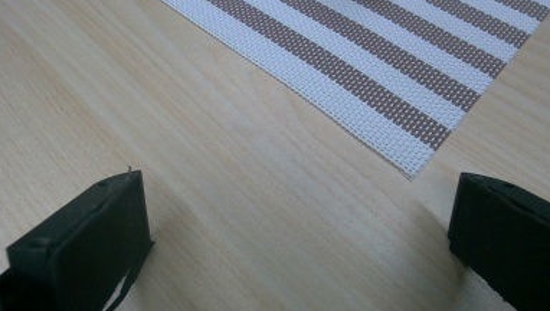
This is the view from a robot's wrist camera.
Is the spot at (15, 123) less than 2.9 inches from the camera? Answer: no
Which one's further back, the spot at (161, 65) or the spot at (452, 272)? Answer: the spot at (161, 65)
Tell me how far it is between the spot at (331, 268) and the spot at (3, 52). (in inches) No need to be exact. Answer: 6 inches
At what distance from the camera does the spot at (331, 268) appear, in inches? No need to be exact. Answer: 4 inches
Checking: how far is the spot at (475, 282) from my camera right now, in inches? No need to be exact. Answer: 4 inches
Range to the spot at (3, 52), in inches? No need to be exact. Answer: 5 inches
